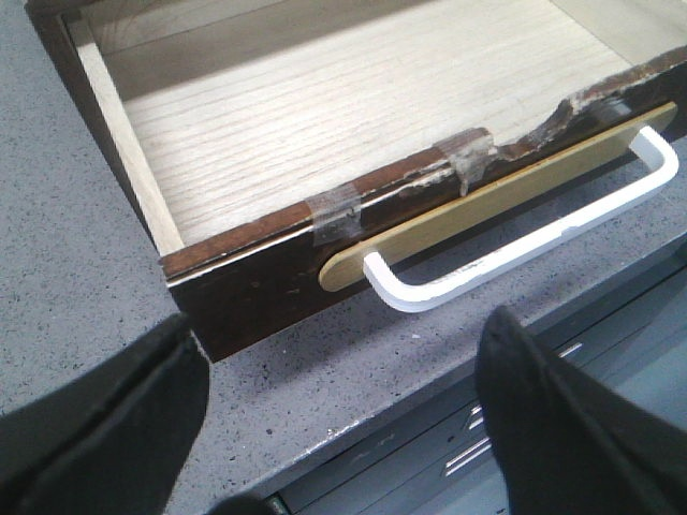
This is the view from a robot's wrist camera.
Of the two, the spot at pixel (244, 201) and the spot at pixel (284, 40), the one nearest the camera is the spot at pixel (244, 201).
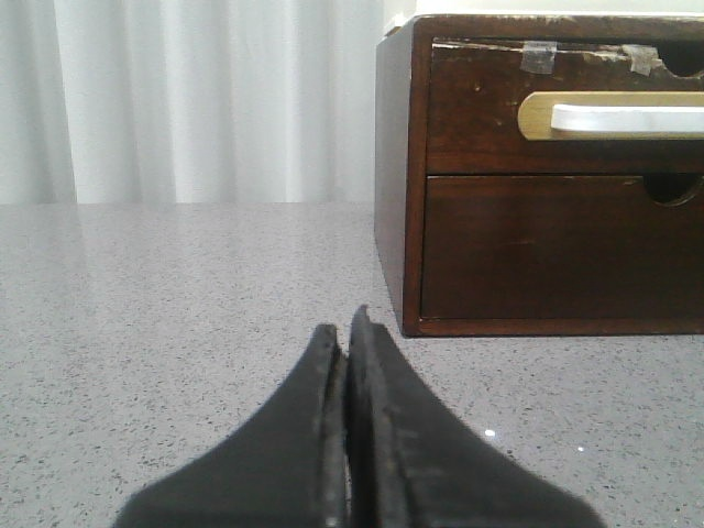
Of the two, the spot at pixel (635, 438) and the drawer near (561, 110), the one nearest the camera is the spot at pixel (635, 438).
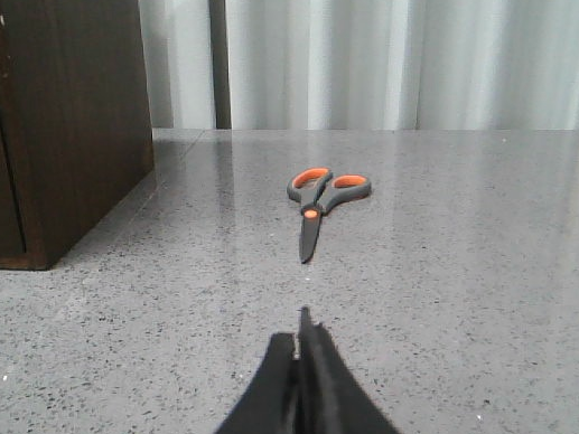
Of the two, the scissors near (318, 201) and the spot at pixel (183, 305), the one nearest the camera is the spot at pixel (183, 305).
